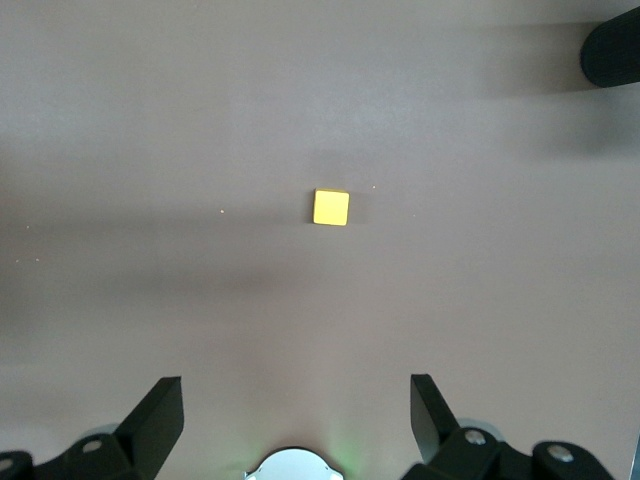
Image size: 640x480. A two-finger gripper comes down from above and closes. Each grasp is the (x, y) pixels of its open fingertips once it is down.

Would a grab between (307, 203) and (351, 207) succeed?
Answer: Yes

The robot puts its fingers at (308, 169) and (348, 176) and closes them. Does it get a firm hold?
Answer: No

